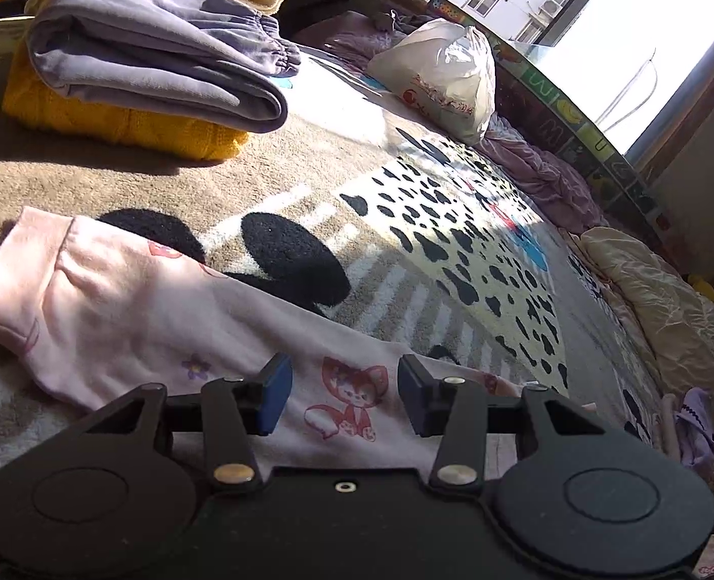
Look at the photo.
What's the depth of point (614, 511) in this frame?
Around 44 millimeters.
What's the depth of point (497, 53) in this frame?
Around 1288 millimeters.
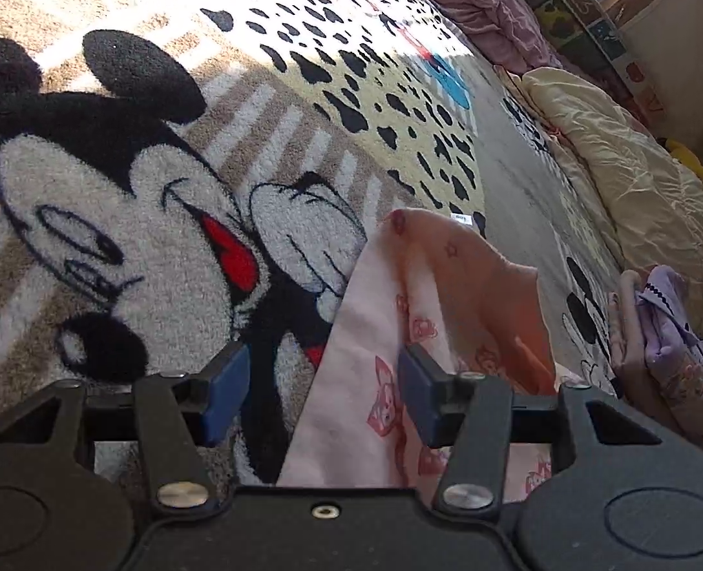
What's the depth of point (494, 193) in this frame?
Around 515 millimeters.
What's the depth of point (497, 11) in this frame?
Around 1117 millimeters.
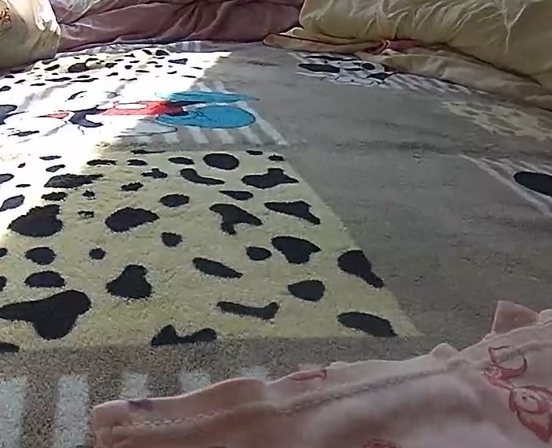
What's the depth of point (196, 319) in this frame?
Around 254 millimeters.
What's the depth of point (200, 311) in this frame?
Around 260 millimeters.
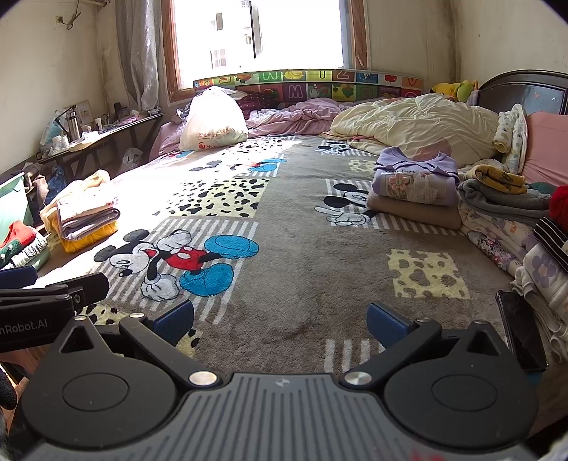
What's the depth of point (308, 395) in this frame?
Around 51 millimeters.
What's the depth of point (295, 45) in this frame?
Around 1584 millimeters.
